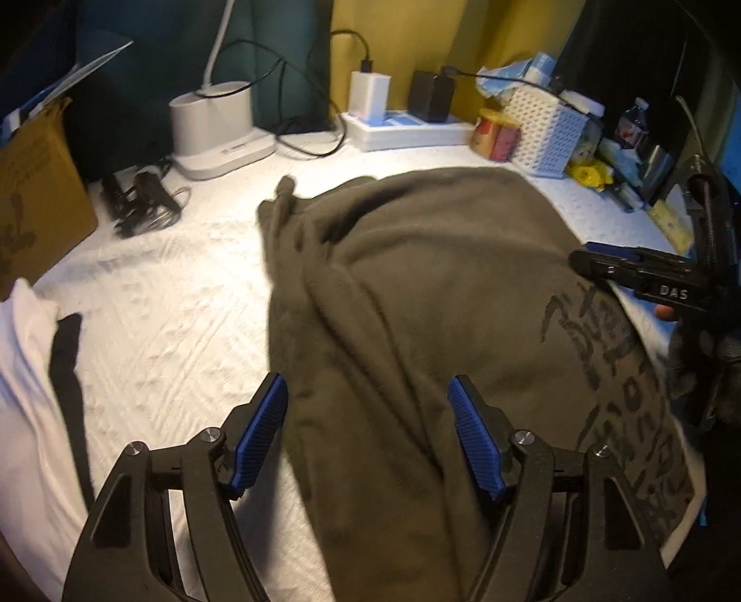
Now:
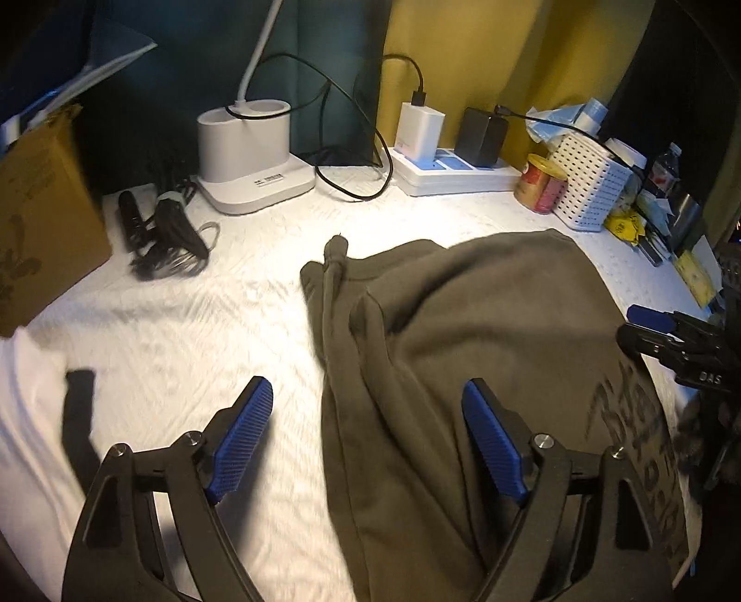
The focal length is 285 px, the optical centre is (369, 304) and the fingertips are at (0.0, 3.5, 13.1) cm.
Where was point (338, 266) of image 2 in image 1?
[285, 199]
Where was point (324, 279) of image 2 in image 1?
[273, 211]
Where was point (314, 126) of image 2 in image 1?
[274, 102]
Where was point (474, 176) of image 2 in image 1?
[424, 130]
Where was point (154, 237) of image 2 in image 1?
[135, 205]
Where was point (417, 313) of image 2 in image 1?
[351, 228]
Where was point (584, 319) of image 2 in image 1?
[530, 239]
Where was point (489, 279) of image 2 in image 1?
[426, 203]
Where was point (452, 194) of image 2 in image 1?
[404, 148]
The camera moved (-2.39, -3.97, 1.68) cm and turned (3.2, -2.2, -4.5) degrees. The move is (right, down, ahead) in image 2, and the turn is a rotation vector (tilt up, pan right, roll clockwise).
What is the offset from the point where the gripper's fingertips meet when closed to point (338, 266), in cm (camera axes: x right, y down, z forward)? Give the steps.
Match in image 1: (285, 199)
Lens distortion: too large to triangulate
Estimated depth ~ 15.3 cm
Right of the camera = (x - centre x) * depth / focal length = (338 - 369) * 15.3 / 285 = -1.7 cm
Down from the camera = (y - centre y) * depth / focal length = (266 - 304) * 15.3 / 285 = -2.0 cm
From the fingertips = (right, down, depth) - fingertips = (-1.7, -2.0, 15.3) - (0.0, 3.5, 13.1) = (-1.7, -5.5, 2.2) cm
Would closing now pinch that exact spot? no
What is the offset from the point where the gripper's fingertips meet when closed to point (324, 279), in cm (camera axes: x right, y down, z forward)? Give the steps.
Match in image 1: (273, 211)
Lens distortion: too large to triangulate
Estimated depth ~ 15.0 cm
Right of the camera = (x - centre x) * depth / focal length = (324 - 369) * 15.0 / 285 = -2.4 cm
Down from the camera = (y - centre y) * depth / focal length = (279 - 304) * 15.0 / 285 = -1.3 cm
From the fingertips = (right, down, depth) - fingertips = (-2.4, -1.3, 15.0) - (0.0, 3.5, 13.1) = (-2.4, -4.8, 1.9) cm
Would closing now pinch that exact spot? no
